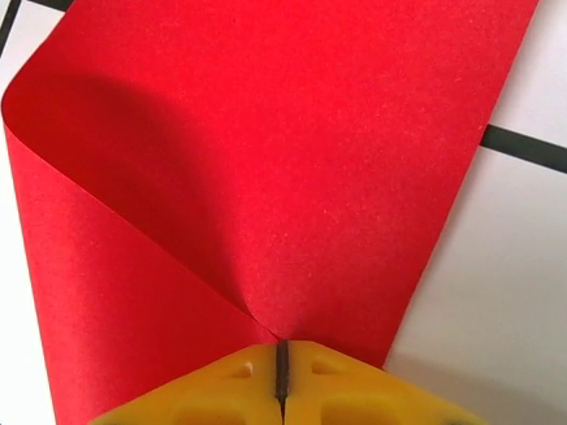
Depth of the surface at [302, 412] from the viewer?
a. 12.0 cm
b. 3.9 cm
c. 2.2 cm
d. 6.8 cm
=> d. 6.8 cm
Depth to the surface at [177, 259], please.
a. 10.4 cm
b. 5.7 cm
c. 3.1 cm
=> a. 10.4 cm
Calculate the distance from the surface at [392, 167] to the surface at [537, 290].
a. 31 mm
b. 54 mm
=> a. 31 mm
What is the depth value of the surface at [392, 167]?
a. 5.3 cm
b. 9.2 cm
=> b. 9.2 cm
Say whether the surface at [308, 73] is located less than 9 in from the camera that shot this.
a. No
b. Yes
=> b. Yes
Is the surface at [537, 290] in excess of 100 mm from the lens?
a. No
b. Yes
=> a. No
